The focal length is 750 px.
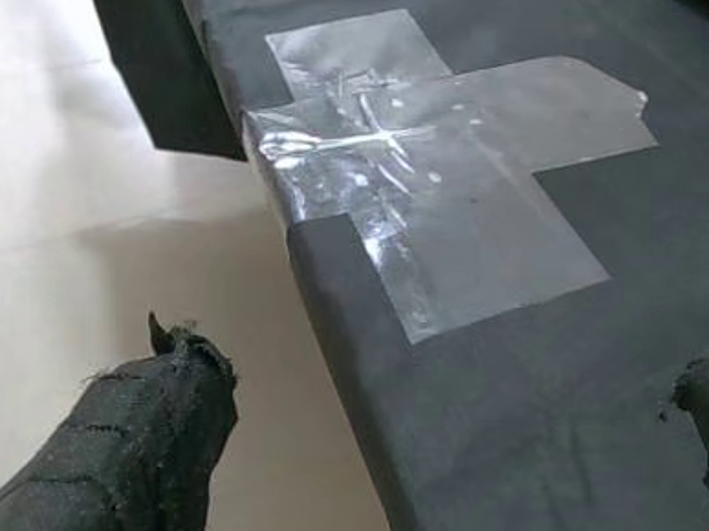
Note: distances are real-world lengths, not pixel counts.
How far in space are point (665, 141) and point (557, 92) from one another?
0.131 feet

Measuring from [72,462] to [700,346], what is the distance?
5.80 inches

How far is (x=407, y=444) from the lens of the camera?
15.8 cm

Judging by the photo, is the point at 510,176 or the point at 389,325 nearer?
the point at 389,325

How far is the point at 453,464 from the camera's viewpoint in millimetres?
152

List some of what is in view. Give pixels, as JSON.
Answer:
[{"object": "clear tape cross", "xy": [436, 158]}]

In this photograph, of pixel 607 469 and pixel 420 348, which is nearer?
pixel 607 469

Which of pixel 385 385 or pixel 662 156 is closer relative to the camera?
pixel 385 385

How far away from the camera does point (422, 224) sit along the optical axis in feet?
0.664

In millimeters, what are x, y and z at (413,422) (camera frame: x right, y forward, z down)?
(13, 161, 34)

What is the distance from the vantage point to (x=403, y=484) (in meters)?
0.154

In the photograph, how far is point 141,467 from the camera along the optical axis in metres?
0.076

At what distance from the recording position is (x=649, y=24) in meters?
0.277

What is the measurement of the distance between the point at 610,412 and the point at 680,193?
0.083 metres

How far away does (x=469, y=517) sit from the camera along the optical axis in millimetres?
144

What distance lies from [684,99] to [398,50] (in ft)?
0.326

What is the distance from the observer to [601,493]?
14.6 centimetres

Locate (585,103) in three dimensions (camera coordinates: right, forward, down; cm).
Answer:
(7.6, 24.1, -5.3)
